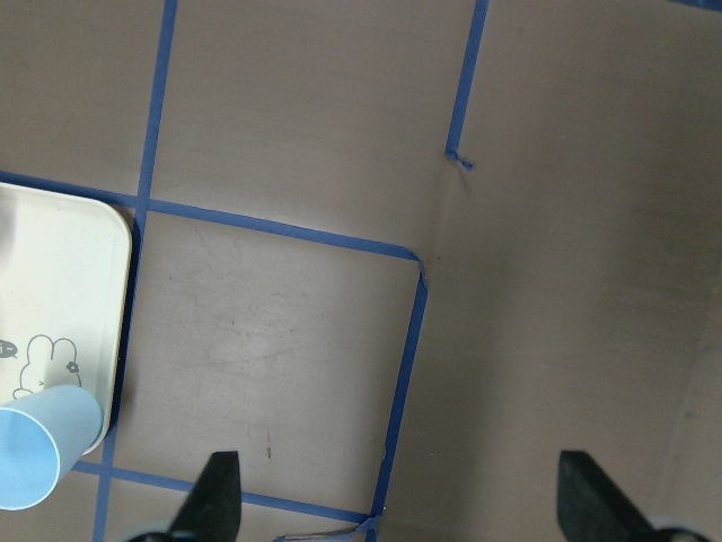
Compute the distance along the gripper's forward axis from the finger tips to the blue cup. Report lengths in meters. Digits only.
0.202
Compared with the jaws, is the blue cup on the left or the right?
left
